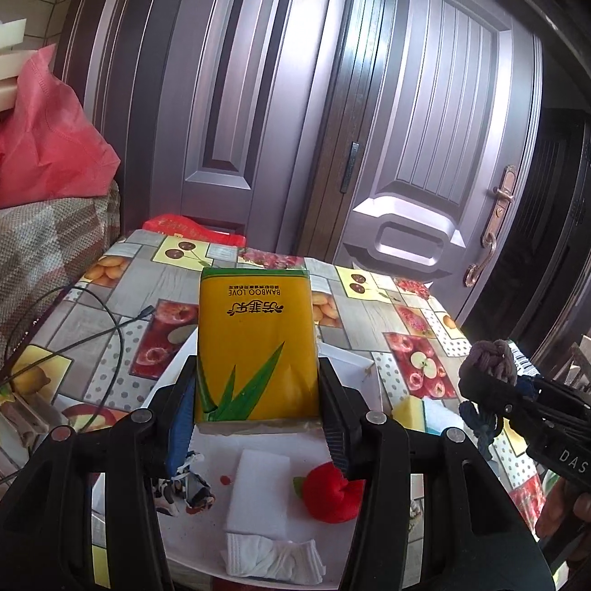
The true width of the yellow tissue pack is 4.7 cm.
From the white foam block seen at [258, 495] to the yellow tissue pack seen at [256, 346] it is 20.6 cm.
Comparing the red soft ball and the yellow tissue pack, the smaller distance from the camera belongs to the yellow tissue pack.
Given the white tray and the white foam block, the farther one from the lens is the white foam block.
